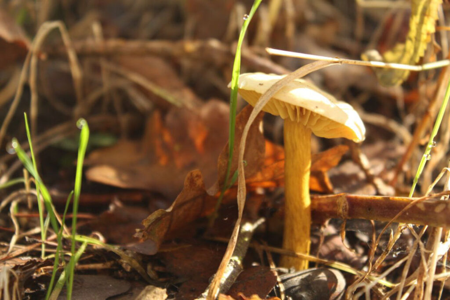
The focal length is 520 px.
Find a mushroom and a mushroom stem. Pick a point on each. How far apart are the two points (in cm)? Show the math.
Mushroom: at (297, 144), depth ≈ 16.5 cm
Mushroom stem: at (296, 192), depth ≈ 16.6 cm
Offset in the image plane ≈ 1.5 cm
Depth offset = 16.6 - 16.5 = 0.1 cm
Straight-line distance = √(offset in the image plane² + depth offset²) = √(1.5² + 0.1²) = 1.5 cm
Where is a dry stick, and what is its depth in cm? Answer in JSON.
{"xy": [177, 52], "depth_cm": 23.5}
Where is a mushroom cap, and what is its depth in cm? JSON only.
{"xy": [304, 105], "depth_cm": 14.3}
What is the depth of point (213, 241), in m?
0.170
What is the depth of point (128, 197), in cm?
20.2
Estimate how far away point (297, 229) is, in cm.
16.7
